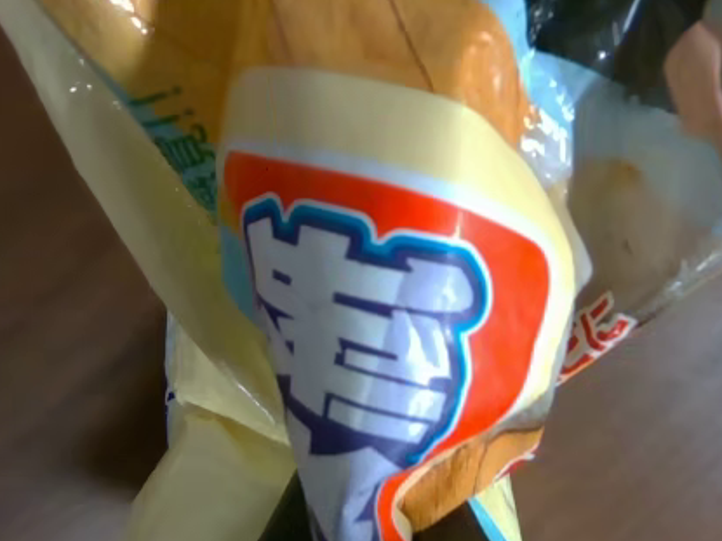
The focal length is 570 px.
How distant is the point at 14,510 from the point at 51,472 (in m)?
0.014

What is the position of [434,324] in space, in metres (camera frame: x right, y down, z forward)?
(0.008, 0.006, 0.061)

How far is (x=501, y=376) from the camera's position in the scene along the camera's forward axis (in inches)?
2.60

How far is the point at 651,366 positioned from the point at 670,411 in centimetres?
1.7

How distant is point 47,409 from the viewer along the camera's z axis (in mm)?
142

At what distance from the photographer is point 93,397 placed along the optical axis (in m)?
0.143

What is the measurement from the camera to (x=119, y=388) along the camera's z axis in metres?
0.143

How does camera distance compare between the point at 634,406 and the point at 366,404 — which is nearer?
the point at 366,404

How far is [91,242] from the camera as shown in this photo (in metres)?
0.133

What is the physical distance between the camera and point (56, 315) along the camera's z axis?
136 millimetres

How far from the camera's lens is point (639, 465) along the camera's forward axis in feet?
0.549

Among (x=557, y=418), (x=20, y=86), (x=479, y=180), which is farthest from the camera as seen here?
(x=557, y=418)

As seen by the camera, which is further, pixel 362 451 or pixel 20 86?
pixel 20 86

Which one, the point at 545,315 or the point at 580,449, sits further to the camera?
the point at 580,449

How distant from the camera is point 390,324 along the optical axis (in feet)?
0.198

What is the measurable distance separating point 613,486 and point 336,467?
13.8cm

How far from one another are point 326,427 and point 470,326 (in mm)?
20

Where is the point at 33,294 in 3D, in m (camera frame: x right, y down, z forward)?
(-0.077, 0.006, 0.135)

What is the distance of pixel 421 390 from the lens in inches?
2.43

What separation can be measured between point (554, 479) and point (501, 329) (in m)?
0.121

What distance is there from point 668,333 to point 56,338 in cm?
16.2

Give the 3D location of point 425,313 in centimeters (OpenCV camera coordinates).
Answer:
(0.7, 0.5, 6.1)

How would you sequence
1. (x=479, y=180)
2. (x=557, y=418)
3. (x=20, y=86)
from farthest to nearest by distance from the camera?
(x=557, y=418), (x=20, y=86), (x=479, y=180)
